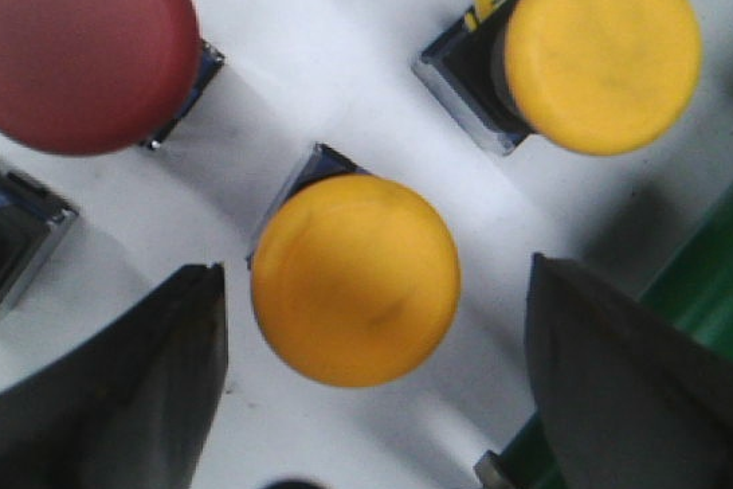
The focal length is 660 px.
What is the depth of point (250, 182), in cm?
18.6
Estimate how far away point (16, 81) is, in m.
0.103
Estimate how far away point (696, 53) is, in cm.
12.5
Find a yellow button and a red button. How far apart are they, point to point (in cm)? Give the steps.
Yellow button: pixel (357, 276), depth ≈ 11.7 cm
Red button: pixel (74, 45), depth ≈ 10.4 cm
Gap in the image plane ≈ 5.9 cm
Depth gap = 11.7 − 10.4 = 1.3 cm
Distance = √(gap in the image plane² + depth gap²) = √(5.9² + 1.3²) = 6.0 cm
